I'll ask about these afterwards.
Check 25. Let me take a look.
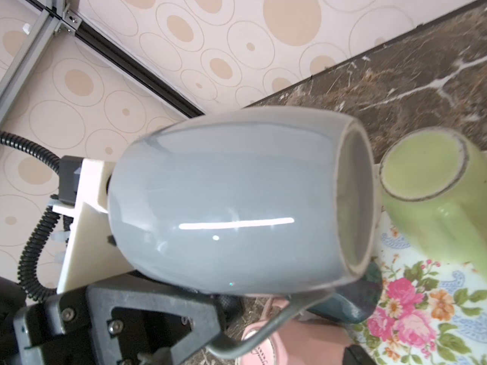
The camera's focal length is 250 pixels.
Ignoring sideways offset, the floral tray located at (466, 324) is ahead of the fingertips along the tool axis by 8.8 cm.
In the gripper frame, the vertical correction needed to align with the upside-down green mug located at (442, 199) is 2.2 cm up.
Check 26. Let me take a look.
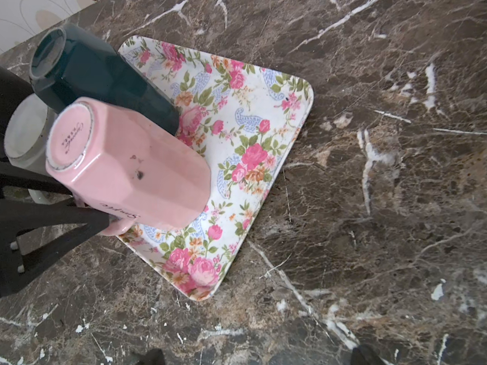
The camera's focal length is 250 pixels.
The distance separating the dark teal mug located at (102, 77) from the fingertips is 24.1 cm.
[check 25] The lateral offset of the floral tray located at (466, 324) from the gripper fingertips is 17.5 cm right.
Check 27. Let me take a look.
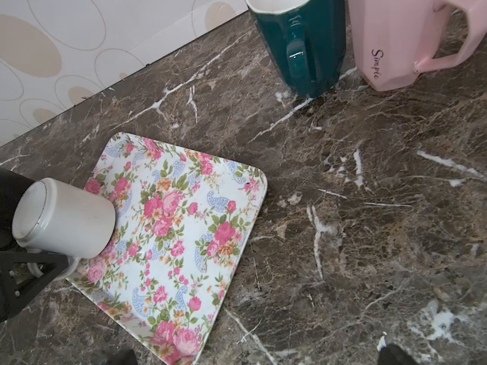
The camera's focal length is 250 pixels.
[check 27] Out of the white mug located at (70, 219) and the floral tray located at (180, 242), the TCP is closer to the floral tray.
